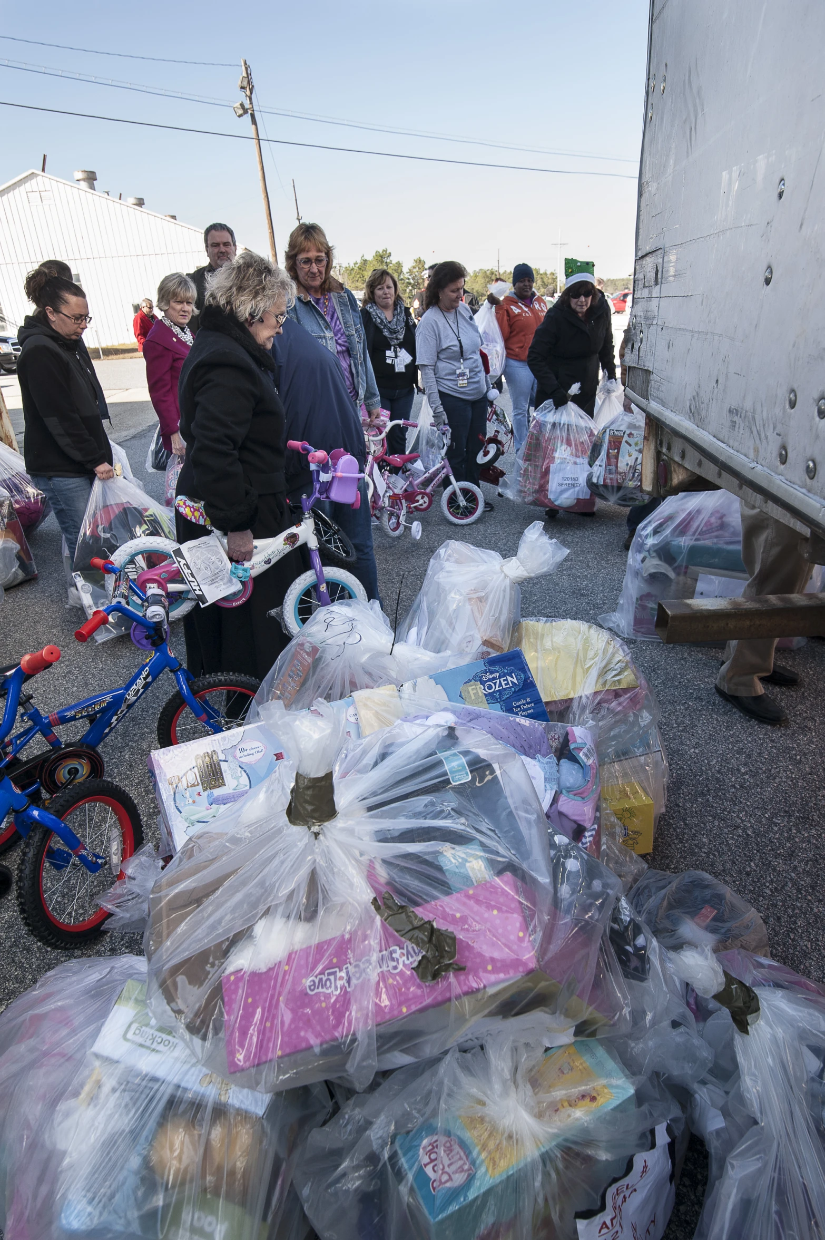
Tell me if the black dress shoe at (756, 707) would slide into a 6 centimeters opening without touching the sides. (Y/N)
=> N.
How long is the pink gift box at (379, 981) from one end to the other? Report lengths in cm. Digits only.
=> 52
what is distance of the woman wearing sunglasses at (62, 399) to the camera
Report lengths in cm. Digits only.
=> 365
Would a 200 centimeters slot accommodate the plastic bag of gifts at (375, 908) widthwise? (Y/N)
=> Y.
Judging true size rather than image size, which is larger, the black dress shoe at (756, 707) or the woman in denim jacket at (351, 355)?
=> woman in denim jacket
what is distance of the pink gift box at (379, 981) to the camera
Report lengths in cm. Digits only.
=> 133
